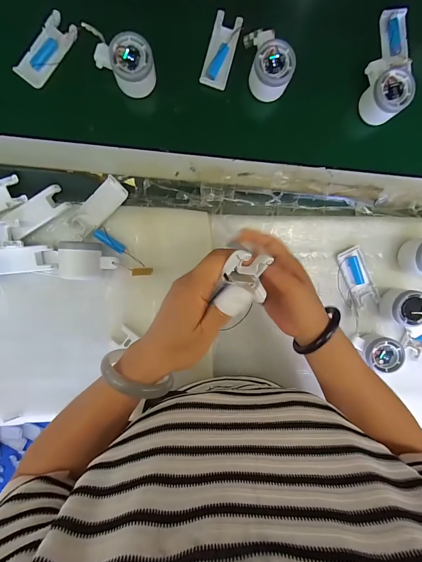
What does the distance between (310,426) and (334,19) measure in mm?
627

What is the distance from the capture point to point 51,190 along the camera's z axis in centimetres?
45.0

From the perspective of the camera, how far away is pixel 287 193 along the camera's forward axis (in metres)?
0.493

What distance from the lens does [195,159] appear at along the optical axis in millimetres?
482

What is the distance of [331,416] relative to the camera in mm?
269

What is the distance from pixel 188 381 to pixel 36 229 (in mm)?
336

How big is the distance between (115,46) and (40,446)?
50.7 centimetres

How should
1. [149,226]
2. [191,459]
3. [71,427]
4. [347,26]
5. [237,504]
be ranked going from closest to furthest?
[237,504] < [191,459] < [71,427] < [149,226] < [347,26]

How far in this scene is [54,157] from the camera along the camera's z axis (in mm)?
460

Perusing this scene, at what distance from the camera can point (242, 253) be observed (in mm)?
239

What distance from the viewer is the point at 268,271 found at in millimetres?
325

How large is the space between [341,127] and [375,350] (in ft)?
1.311

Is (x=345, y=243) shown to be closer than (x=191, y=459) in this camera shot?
No

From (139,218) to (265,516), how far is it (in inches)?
15.87

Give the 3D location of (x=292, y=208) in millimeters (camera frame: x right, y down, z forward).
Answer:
(134, -118, 494)

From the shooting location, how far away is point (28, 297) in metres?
0.482

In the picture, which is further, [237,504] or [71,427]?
[71,427]

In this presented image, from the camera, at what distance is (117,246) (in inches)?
17.67

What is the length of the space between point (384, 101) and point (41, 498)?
63.7cm

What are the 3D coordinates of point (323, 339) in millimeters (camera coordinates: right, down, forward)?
(127, 66, 328)

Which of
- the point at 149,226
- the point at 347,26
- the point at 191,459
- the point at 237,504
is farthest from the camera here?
the point at 347,26

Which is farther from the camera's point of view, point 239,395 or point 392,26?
point 392,26

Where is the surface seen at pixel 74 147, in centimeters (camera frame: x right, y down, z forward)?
(-20.9, -20.3, 46.5)
